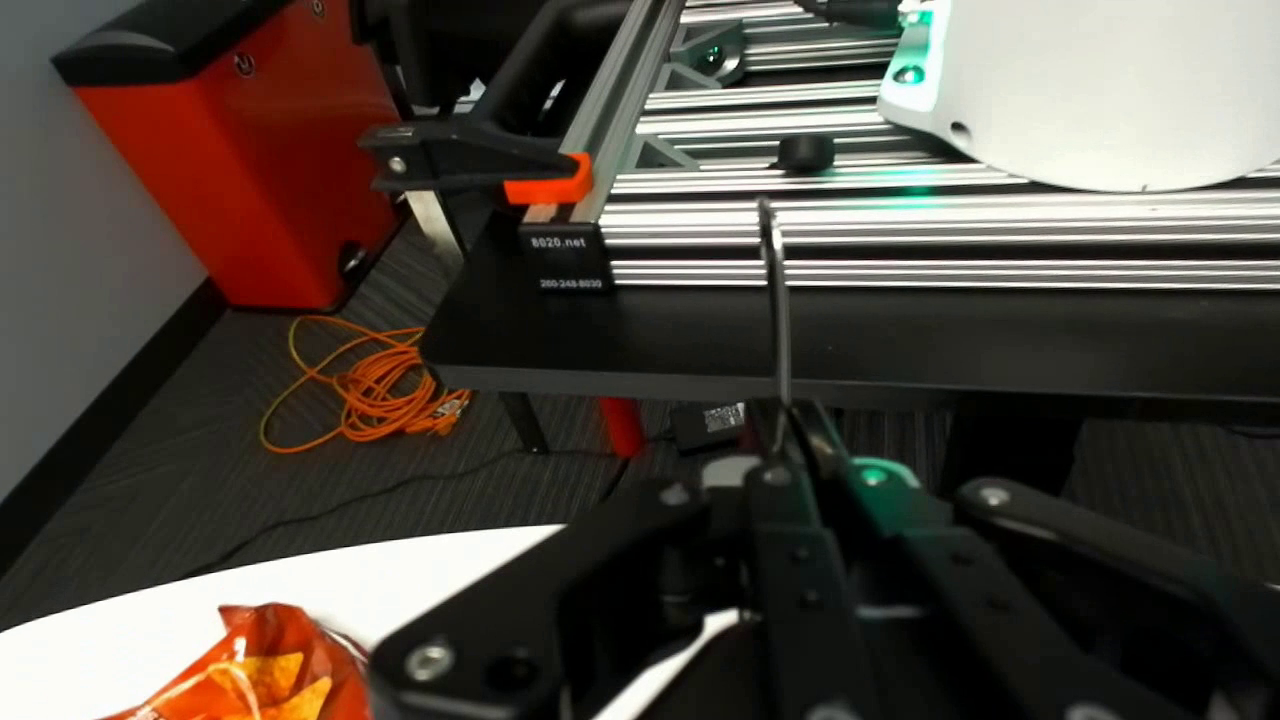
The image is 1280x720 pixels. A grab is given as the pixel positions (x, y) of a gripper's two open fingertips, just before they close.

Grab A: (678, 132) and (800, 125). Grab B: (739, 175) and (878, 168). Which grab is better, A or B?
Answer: B

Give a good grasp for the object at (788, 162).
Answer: [[754, 174], [862, 167]]

